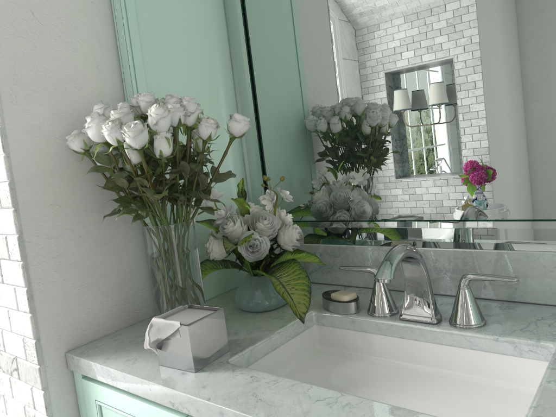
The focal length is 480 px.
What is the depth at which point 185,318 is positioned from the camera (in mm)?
1098

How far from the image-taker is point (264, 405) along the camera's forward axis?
0.87m

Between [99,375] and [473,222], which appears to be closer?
[99,375]

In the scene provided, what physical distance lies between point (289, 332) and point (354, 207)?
17.6 inches

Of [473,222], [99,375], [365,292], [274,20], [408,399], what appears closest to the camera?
[408,399]

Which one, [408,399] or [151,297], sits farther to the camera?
[151,297]

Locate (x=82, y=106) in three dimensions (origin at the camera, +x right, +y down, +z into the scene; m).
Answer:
(-0.54, -0.23, 1.33)

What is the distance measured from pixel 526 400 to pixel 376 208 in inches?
25.0

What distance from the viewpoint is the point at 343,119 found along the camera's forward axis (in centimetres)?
148

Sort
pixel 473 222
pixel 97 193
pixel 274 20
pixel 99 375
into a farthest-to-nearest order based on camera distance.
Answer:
pixel 274 20, pixel 97 193, pixel 473 222, pixel 99 375

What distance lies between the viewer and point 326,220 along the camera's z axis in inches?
61.7

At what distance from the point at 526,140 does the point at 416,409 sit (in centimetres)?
68

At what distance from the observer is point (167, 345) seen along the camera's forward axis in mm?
1082

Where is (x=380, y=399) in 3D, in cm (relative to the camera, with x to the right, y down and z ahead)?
(22, 46, 105)

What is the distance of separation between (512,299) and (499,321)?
139 mm

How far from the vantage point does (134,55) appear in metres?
1.39

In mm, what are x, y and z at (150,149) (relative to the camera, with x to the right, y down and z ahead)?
(-299, -91, 1132)

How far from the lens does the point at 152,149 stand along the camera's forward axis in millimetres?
1131

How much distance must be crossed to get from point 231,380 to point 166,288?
1.05 feet

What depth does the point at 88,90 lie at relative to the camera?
53.0 inches

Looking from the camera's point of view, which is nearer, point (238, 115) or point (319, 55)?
point (238, 115)

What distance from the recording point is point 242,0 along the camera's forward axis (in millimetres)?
1660

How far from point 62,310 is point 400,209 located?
97 cm
